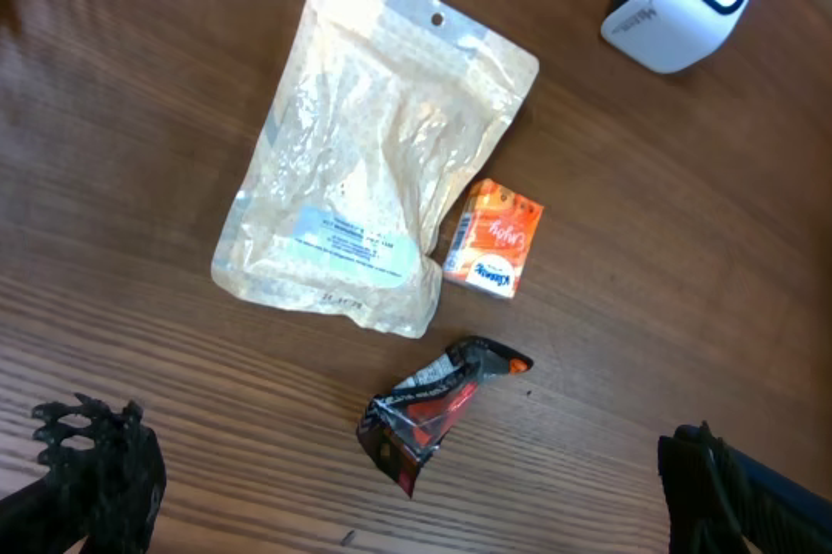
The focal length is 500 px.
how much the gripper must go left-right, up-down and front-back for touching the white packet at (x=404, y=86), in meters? 0.009 left, then 0.041 up, then 0.274 forward
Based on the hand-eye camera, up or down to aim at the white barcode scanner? up
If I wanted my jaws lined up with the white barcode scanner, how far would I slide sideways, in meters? 0.195 right
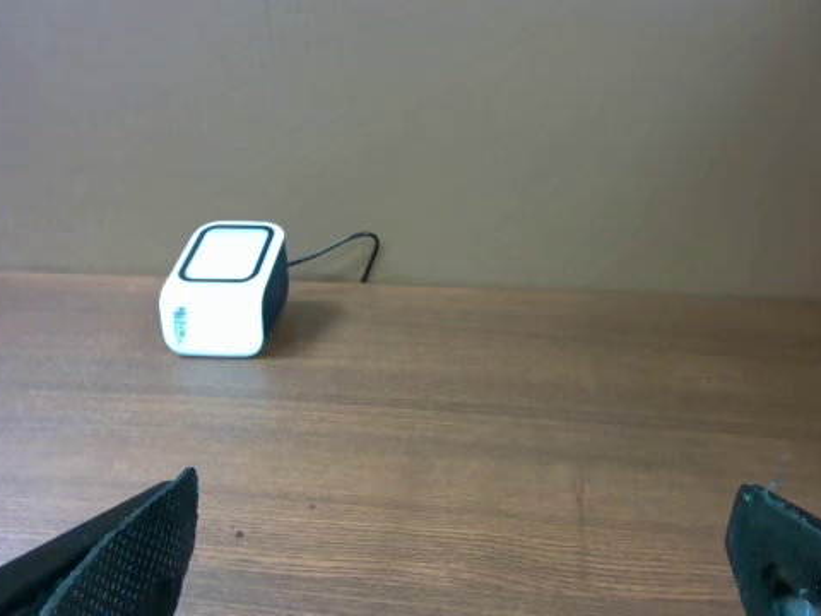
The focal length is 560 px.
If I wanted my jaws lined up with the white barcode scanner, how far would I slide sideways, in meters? 0.205 left
